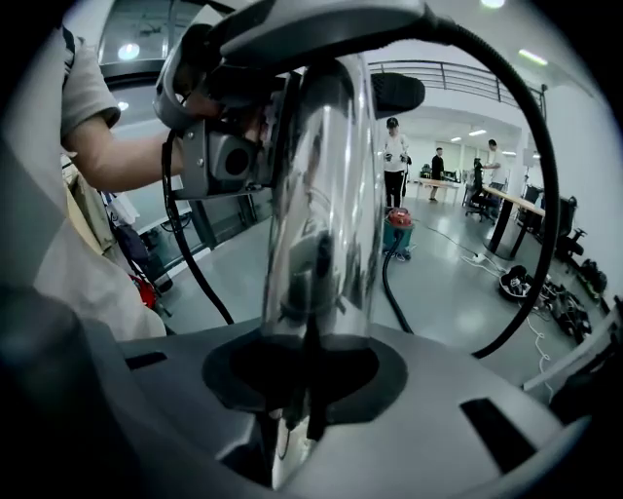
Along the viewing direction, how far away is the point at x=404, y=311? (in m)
About 0.90 metres

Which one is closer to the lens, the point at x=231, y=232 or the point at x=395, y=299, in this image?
The point at x=395, y=299

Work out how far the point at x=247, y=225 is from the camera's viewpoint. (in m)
About 2.54 metres

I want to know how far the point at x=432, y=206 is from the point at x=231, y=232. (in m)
About 4.37 metres

